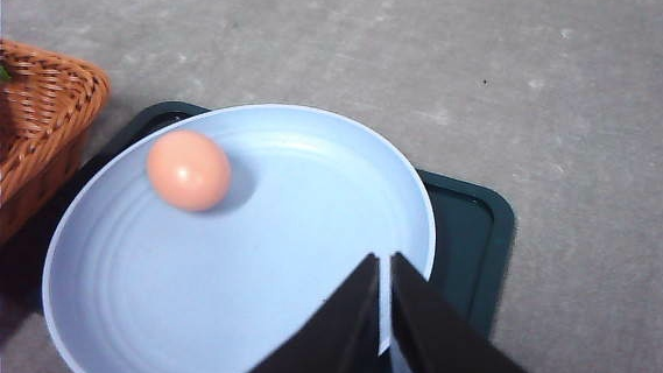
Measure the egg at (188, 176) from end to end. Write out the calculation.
Actual size ≈ 4.5 cm
Opposite edges: (188, 131), (188, 210)
Size in pixels = 210 - 131 = 79 px
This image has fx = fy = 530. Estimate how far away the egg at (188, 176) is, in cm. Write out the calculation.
Depth = focal length * actual size / size in pixels = 530 * 4.5 / 79 = 30.2 cm
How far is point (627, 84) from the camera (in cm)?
42.2
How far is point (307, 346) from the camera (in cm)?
8.0
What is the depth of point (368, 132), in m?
0.333
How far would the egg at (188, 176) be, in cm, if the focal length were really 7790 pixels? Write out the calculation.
Depth = focal length * actual size / size in pixels = 7790 * 4.5 / 79 = 443.7 cm
